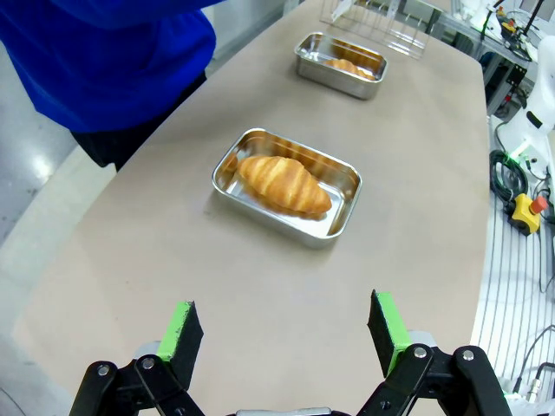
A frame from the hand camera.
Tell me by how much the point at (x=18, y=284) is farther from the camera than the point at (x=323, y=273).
29.4in
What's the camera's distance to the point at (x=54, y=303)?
13.5in
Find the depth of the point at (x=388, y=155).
20.8in
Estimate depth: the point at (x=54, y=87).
13.7in
